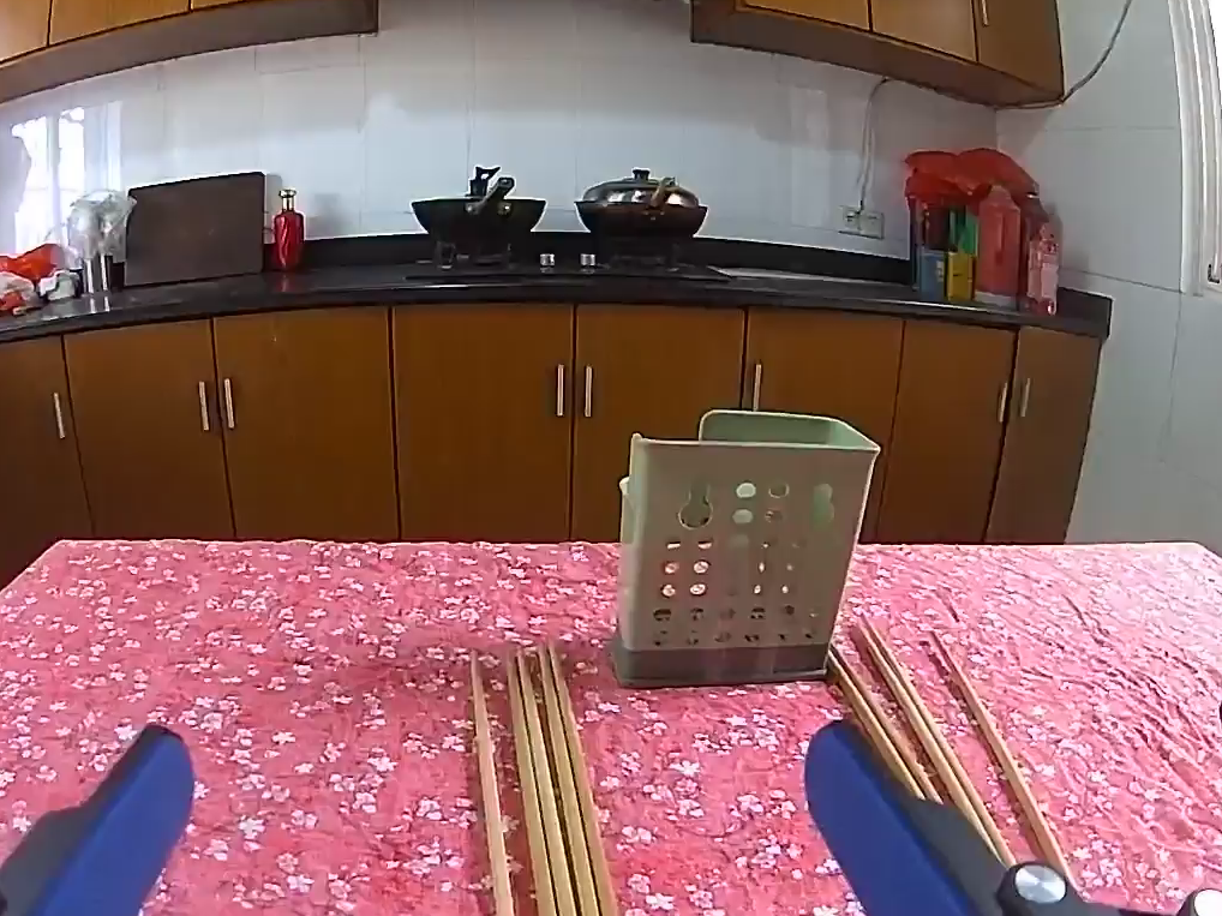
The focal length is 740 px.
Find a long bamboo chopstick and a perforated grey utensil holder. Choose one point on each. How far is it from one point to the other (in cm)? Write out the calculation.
Long bamboo chopstick: at (516, 700), depth: about 39.1 cm
Perforated grey utensil holder: at (736, 521), depth: about 36.9 cm
Offset in the image plane: about 14.9 cm
Depth offset = 39.1 - 36.9 = 2.2 cm
Total distance = sqrt(offset in the image plane^2 + depth offset^2) = sqrt(14.9^2 + 2.2^2) = 15.1 cm
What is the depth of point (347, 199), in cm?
187.7
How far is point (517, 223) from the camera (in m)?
1.613
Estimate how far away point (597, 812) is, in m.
0.317
